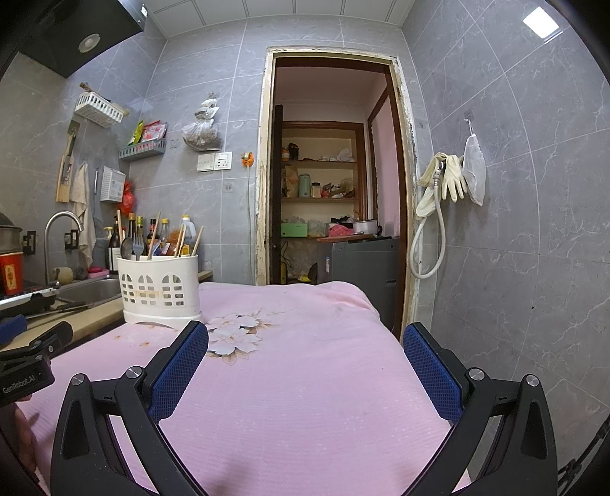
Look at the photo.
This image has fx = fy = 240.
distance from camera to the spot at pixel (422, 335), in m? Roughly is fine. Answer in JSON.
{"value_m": 0.09}

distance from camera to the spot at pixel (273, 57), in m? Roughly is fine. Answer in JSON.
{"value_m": 0.93}

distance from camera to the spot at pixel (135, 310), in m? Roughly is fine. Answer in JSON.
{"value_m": 0.35}

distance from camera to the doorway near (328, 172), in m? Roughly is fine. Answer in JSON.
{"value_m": 2.27}

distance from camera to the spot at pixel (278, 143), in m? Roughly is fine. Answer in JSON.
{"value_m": 1.80}

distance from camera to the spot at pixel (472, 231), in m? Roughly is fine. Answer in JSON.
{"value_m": 0.71}

